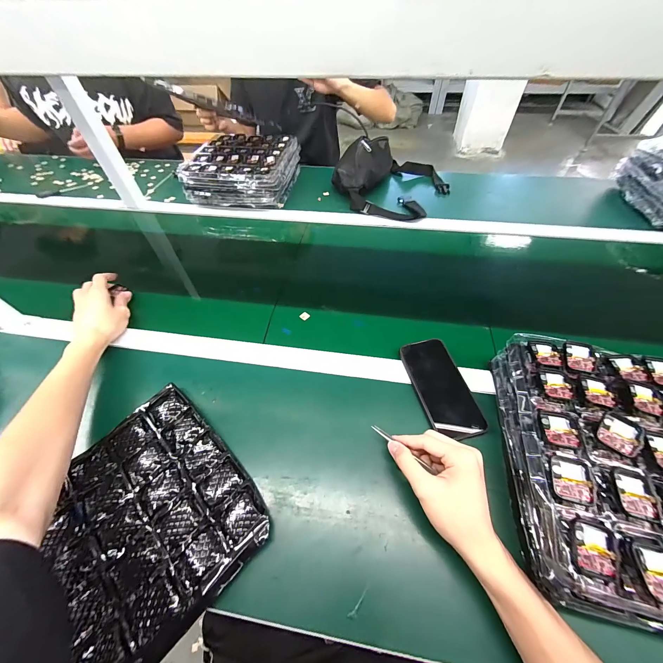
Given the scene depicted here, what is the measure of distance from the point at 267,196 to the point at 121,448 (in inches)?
25.63

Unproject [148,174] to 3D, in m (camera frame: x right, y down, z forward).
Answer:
(-0.610, -0.523, 0.940)

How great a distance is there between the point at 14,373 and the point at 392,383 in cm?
67.5

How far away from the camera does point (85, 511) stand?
13.90 inches

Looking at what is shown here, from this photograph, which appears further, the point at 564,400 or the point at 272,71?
the point at 272,71

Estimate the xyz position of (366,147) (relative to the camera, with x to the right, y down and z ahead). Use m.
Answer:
(0.098, -0.523, 0.800)

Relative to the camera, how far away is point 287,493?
14.38 inches

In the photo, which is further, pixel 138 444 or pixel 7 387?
pixel 7 387

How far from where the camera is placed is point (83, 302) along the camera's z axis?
50.1 centimetres

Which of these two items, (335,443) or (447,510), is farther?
(335,443)

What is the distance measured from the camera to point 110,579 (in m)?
0.316

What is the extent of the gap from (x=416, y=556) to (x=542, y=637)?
115mm

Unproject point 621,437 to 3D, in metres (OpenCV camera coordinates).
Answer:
(0.319, 0.117, 0.309)

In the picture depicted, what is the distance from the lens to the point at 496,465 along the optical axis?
0.385 meters

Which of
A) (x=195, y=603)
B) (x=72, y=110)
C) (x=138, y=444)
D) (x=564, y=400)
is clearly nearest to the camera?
(x=195, y=603)

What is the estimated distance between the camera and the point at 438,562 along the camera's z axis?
30.9 cm

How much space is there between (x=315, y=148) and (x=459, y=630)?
52.69 inches

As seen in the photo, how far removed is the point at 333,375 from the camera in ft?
1.506

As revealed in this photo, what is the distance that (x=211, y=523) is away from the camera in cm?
34.2

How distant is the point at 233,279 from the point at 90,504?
1126mm

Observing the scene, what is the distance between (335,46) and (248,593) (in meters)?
1.143

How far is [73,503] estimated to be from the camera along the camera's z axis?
35.8 centimetres

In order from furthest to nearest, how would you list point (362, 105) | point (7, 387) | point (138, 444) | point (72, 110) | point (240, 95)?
point (240, 95) → point (362, 105) → point (72, 110) → point (7, 387) → point (138, 444)
